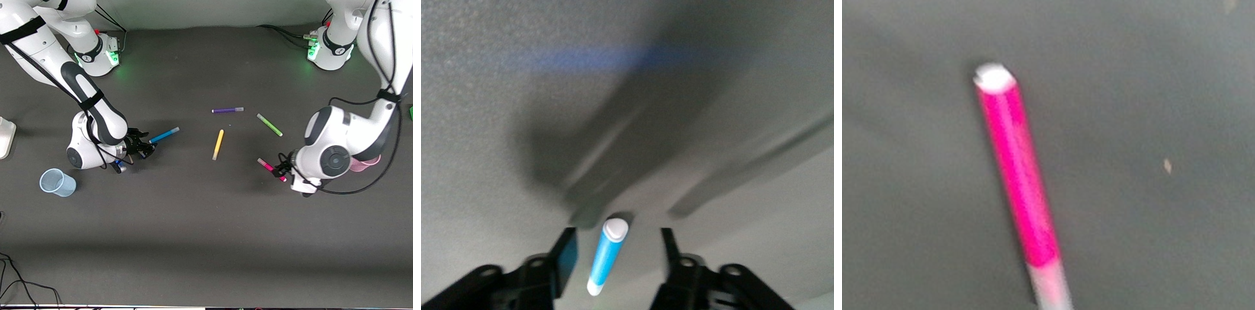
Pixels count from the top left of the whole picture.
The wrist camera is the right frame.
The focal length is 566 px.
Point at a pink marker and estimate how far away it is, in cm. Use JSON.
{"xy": [1021, 188], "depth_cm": 24.7}
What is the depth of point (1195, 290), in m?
0.273
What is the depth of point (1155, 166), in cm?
24.7
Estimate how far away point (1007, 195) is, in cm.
26.3
